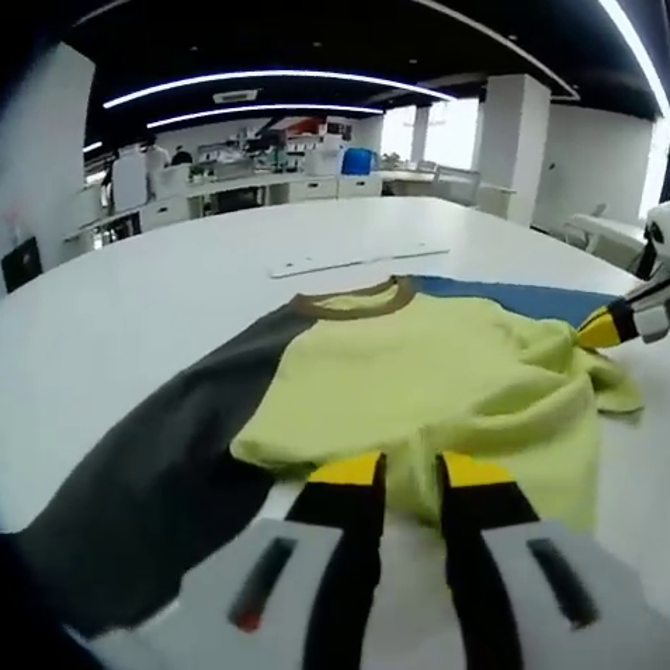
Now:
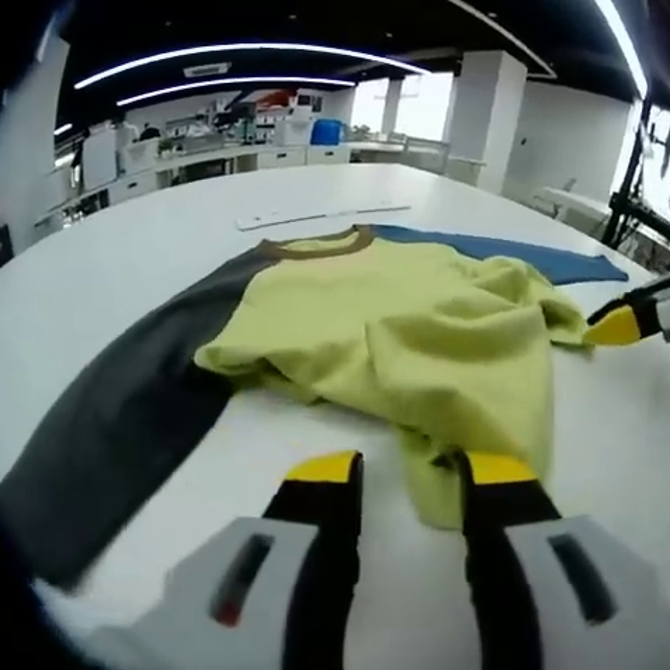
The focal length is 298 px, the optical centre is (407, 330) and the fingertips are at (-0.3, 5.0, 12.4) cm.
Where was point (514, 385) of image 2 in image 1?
[563, 472]
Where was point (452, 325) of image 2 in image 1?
[500, 408]
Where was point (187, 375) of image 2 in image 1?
[220, 464]
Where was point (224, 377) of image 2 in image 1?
[261, 468]
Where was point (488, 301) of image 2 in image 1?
[537, 377]
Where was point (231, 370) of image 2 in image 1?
[269, 464]
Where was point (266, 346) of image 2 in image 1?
[304, 437]
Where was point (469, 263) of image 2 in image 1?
[514, 322]
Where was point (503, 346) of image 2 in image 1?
[553, 429]
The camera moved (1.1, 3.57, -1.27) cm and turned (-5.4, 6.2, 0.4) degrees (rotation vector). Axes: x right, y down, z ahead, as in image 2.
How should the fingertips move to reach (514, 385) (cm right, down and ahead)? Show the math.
Same point in image 1: (563, 472)
Lens distortion: too large to triangulate
Depth by eye ~ 14.5 cm
Right of the camera ~ 5.5 cm
Down from the camera ~ 2.8 cm
From the fingertips = (right, down, depth) - fingertips = (5.5, 2.8, 14.5) - (-0.3, 5.0, 12.4) = (5.8, -2.2, 2.1) cm
Would the fingertips close on that exact spot? no
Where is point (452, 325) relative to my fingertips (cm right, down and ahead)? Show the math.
Same point in image 1: (500, 408)
Lens distortion: too large to triangulate
Depth by eye ~ 15.2 cm
Right of the camera = (x - centre x) * depth / focal length = (452 - 407) * 15.2 / 298 = 2.3 cm
Down from the camera = (y - centre y) * depth / focal length = (325 - 330) * 15.2 / 298 = -0.3 cm
From the fingertips = (right, down, depth) - fingertips = (2.3, -0.3, 15.2) - (-0.3, 5.0, 12.4) = (2.6, -5.3, 2.8) cm
Would the fingertips close on that exact spot? no
